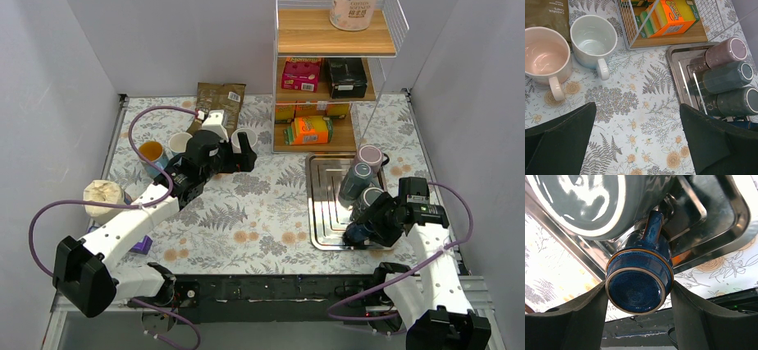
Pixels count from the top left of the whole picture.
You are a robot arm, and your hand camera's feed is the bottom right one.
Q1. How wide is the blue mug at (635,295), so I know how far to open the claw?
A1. The real width of the blue mug at (635,295) is roughly 5.9 centimeters.

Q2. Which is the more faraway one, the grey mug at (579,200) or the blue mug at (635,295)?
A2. Of the two, the grey mug at (579,200) and the blue mug at (635,295), the farther is the blue mug.

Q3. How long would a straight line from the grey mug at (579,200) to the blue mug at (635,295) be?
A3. The Euclidean distance from the grey mug at (579,200) to the blue mug at (635,295) measures 8.1 centimeters.

